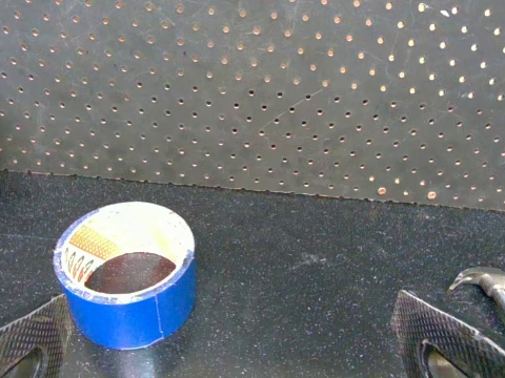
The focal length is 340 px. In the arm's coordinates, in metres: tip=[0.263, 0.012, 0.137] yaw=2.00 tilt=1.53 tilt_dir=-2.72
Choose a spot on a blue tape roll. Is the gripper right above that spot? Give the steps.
Blue tape roll: pixel (124, 278)
Spot straight below the gripper: below the image
Gap right in the image ≈ -0.086 m
Gap up in the image ≈ 0.106 m
Image right, in the arm's axes = (cos(yaw), sin(yaw)) = (cos(2.00), sin(2.00)) = (-0.416, 0.909)
Image up, in the arm's axes = (-sin(yaw), cos(yaw)) = (-0.909, -0.416)
Move = gap right × image right + gap up × image up = -0.086 × (-0.416, 0.909) + 0.106 × (-0.909, -0.416) = (-0.061, -0.122) m
Goal = tip + move = (0.263, 0.012) + (-0.061, -0.122) = (0.202, -0.110) m
Length of the move = √((-0.061)² + (-0.122)²) = 0.136 m
Lined up (within 0.02 m)? 0.136 ≥ 0.02, so no
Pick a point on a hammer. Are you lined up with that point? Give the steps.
Hammer: pixel (503, 294)
Spot straight below the gripper: below the image
Gap right in the image ≈ 0.197 m
Gap up in the image ≈ 0.106 m
Image right, in the arm's axes = (cos(yaw), sin(yaw)) = (cos(2.00), sin(2.00)) = (-0.416, 0.909)
Image up, in the arm's axes = (-sin(yaw), cos(yaw)) = (-0.909, -0.416)
Move = gap right × image right + gap up × image up = 0.197 × (-0.416, 0.909) + 0.106 × (-0.909, -0.416) = (-0.178, 0.135) m
Goal = tip + move = (0.263, 0.012) + (-0.178, 0.135) = (0.085, 0.147) m
Length of the move = √((-0.178)² + 0.135²) = 0.223 m
Lined up (within 0.02 m)? 0.223 ≥ 0.02, so no
